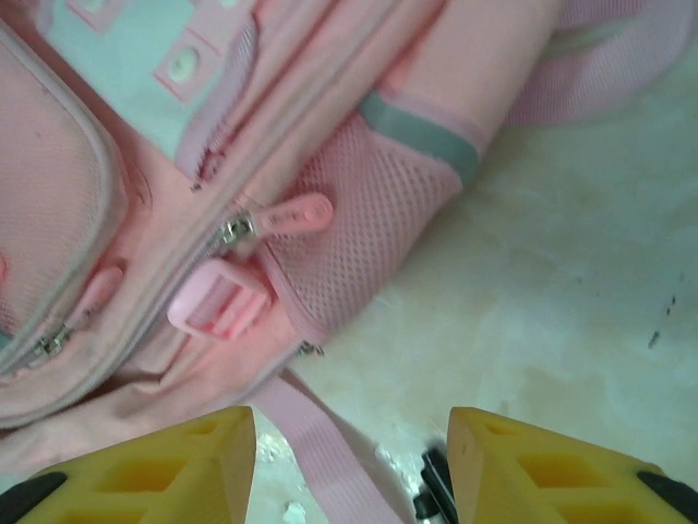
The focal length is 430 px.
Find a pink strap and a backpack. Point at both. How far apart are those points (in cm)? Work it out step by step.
Pink strap: at (575, 86), depth ≈ 17.4 cm
Backpack: at (233, 164), depth ≈ 15.9 cm
Gap in the image plane ≈ 14.0 cm
Depth gap = 17.4 - 15.9 = 1.5 cm
Straight-line distance = √(gap in the image plane² + depth gap²) = √(14.0² + 1.5²) = 14.1 cm
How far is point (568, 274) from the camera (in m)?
0.17
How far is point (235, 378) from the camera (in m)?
0.18
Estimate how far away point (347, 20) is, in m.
0.15
